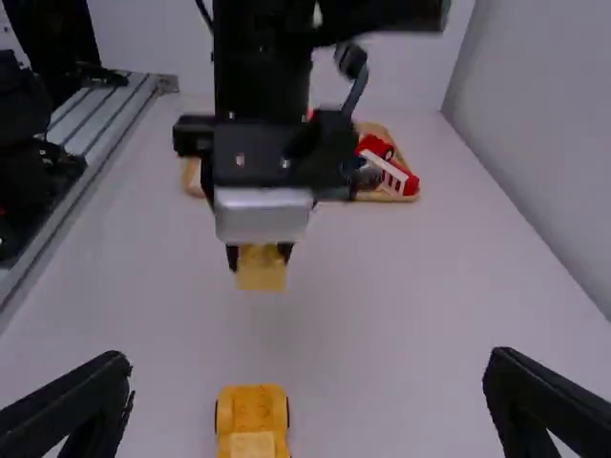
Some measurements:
If the photo is rotated 90 degrees clockwise, which ends up farther left: the small paler yellow block at column 262, row 266 or the car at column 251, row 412?
The car

If this photo were mirrored horizontally, on which side of the gripper would the car appear, right or left?
Right

